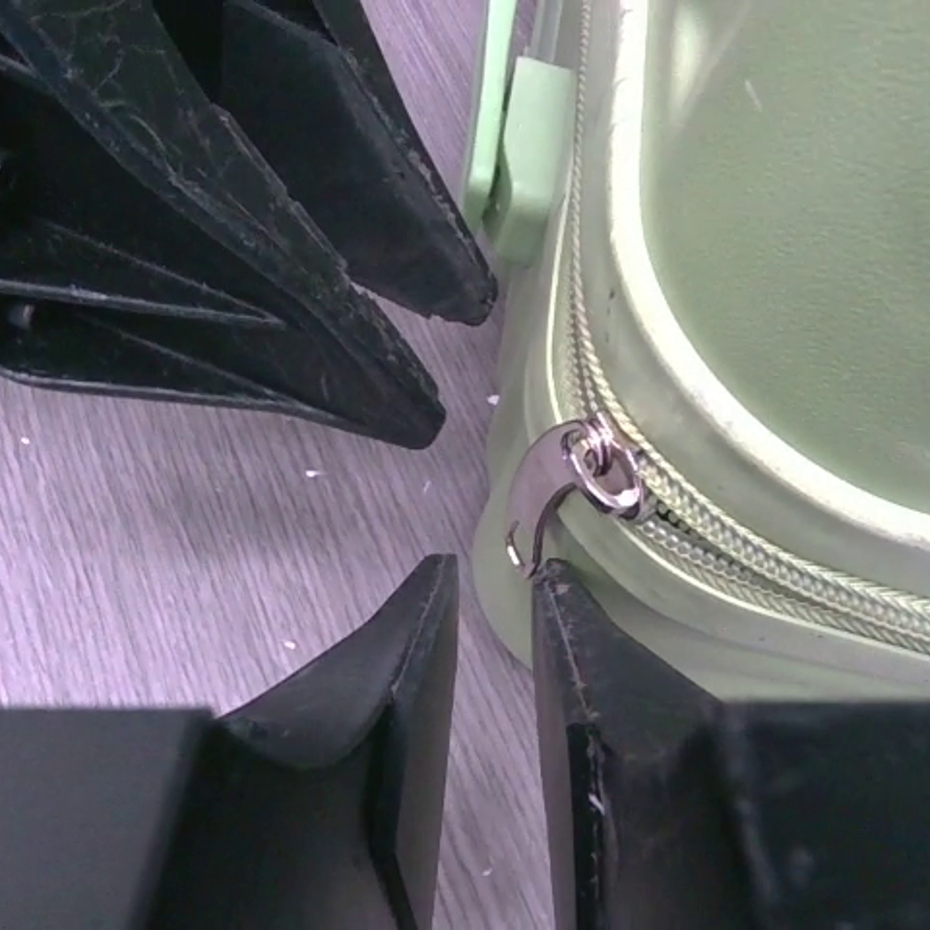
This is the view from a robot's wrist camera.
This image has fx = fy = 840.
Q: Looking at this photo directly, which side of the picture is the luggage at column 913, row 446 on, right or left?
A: right
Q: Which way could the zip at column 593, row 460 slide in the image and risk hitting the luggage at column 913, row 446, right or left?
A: right
